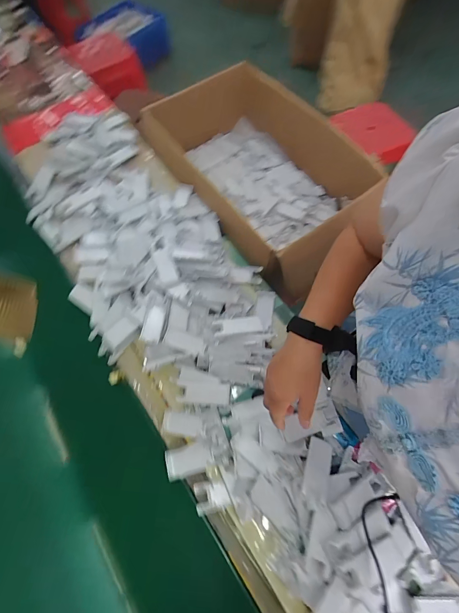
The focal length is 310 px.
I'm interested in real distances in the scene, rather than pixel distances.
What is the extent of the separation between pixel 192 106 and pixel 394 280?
2.823ft

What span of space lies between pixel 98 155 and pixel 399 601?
109.5 cm

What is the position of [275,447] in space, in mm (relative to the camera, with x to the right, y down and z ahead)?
(77, 242, 546)

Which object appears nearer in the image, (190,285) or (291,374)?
(291,374)

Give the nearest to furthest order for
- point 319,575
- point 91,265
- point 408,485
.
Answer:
point 408,485, point 319,575, point 91,265

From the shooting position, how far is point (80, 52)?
135.6 centimetres

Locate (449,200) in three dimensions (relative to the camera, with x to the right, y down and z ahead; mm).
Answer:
(142, -69, 204)

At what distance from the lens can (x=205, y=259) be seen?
0.66 meters

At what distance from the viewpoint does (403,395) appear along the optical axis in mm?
261

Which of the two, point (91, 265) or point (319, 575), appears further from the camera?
point (91, 265)

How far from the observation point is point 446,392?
23.6cm

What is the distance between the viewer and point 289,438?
555mm

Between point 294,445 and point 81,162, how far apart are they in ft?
2.72

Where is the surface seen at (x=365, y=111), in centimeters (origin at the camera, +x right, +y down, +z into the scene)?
(55.1, -79.7, 125.4)

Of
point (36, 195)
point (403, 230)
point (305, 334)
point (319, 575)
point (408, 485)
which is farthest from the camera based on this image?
point (36, 195)

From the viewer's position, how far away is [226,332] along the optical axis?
23.46 inches

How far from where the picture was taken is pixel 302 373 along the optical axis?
41.2cm

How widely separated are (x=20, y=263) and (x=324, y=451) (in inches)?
45.90

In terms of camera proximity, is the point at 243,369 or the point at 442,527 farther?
the point at 243,369

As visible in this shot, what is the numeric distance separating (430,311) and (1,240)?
1.26 m

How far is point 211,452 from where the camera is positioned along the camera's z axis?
0.55m

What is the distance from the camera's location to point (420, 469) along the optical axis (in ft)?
0.85

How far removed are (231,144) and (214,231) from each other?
39.9 centimetres
